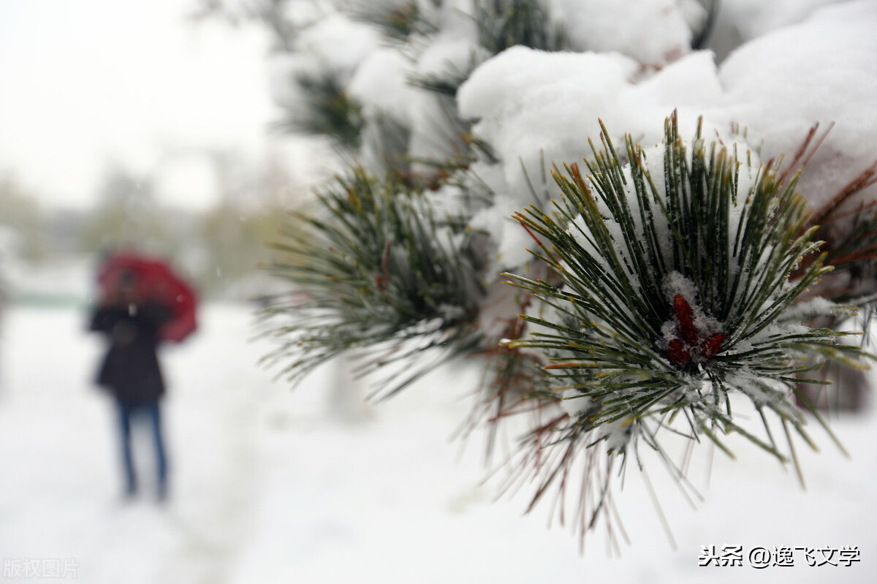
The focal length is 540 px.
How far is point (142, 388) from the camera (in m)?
3.79
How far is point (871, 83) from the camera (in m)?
1.19
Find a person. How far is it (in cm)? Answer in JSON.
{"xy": [133, 369], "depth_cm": 379.0}
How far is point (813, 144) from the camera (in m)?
1.20
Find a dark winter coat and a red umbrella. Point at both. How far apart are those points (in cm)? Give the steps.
Dark winter coat: pixel (131, 351), depth ≈ 381.7 cm
Red umbrella: pixel (153, 289), depth ≈ 394.0 cm
Difference across the image ≈ 44.3 cm
Depth difference = 394.0 − 381.7 = 12.3 cm
Distance = √(difference across the image² + depth difference²) = √(44.3² + 12.3²) = 46.0 cm
